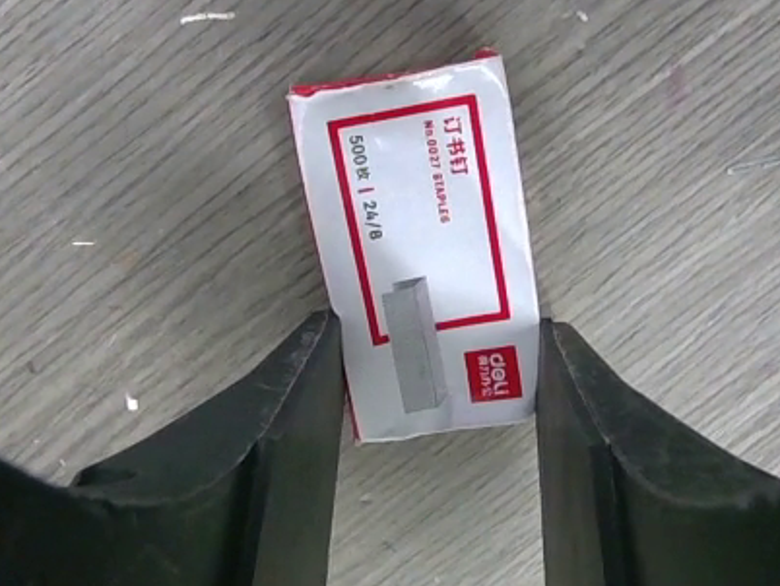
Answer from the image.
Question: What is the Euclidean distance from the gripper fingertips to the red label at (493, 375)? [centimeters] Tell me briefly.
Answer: The separation between the fingertips and the red label at (493, 375) measures 1.5 cm.

